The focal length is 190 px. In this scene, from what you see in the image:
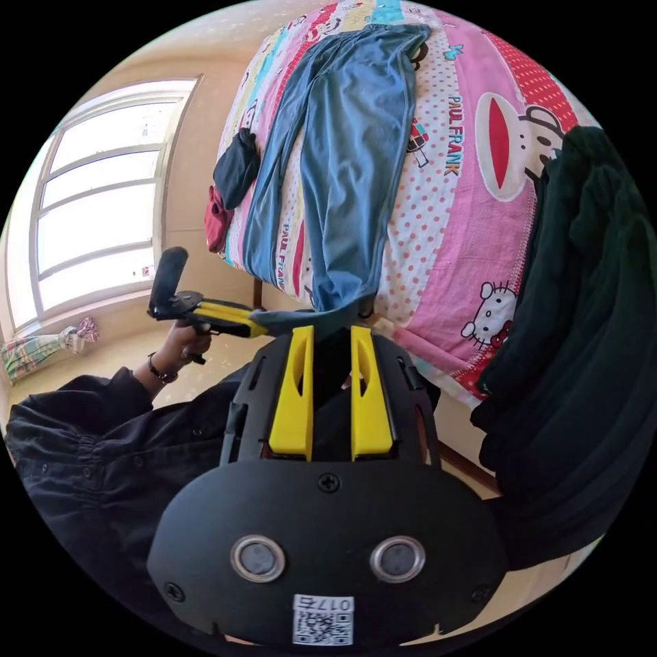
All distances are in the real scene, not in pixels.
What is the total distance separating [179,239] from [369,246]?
150.7 cm

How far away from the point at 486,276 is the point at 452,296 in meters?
0.05

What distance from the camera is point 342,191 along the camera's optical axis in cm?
25.6

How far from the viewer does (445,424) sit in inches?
28.24

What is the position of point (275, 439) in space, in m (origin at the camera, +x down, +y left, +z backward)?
(0.037, 0.018, -0.061)

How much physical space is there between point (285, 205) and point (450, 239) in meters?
0.35

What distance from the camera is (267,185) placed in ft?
1.31

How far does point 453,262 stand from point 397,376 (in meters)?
0.19

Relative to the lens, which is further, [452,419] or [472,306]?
[452,419]

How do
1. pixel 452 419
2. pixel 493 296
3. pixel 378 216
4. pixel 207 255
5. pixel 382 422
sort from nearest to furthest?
pixel 382 422, pixel 493 296, pixel 378 216, pixel 452 419, pixel 207 255

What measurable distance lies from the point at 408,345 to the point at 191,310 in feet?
0.99

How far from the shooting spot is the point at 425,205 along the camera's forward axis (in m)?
0.20

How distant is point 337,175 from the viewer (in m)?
0.25

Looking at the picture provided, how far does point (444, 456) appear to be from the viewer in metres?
0.69

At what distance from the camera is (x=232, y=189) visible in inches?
19.37

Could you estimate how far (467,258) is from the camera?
17.8cm

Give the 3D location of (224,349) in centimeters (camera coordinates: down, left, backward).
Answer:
(10.0, 73.8, -128.5)

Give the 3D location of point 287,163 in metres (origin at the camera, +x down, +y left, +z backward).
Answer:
(-0.397, 0.090, -0.333)

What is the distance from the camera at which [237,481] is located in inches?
1.69

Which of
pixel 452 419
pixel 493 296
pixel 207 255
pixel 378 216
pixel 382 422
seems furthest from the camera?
pixel 207 255

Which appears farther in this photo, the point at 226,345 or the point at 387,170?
the point at 226,345

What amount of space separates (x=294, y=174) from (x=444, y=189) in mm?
315

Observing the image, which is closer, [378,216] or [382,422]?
[382,422]
